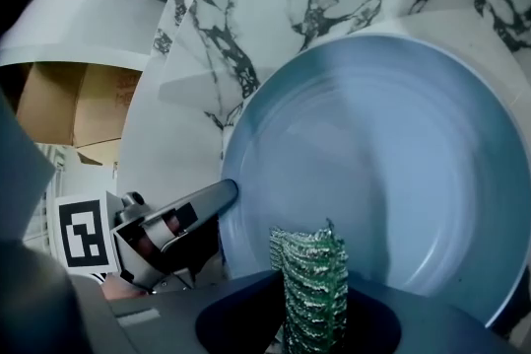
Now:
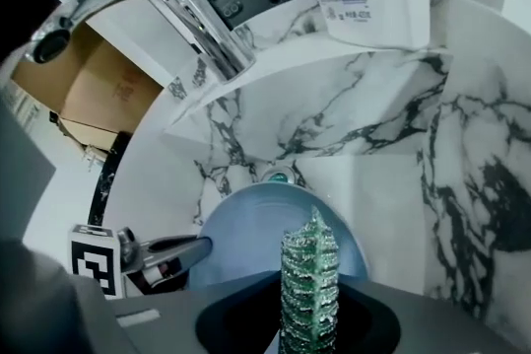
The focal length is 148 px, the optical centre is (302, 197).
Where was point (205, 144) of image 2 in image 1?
[206, 75]
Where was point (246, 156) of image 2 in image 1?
[258, 71]
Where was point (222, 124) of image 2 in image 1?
[214, 29]
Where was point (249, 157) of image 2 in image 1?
[262, 71]
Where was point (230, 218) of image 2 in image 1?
[253, 145]
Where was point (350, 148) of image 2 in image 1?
[390, 5]
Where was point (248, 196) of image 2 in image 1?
[270, 103]
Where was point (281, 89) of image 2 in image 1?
out of view
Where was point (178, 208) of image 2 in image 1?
[199, 167]
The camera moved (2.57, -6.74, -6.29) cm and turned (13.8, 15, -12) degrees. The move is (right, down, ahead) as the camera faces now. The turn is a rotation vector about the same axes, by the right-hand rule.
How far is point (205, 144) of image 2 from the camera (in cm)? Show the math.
Same point in image 1: (206, 75)
Lens distortion: too large to triangulate
Estimated depth ≈ 21.1 cm
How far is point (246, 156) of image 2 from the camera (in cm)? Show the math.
Same point in image 1: (258, 71)
Lens distortion: too large to triangulate
Estimated depth ≈ 23.7 cm
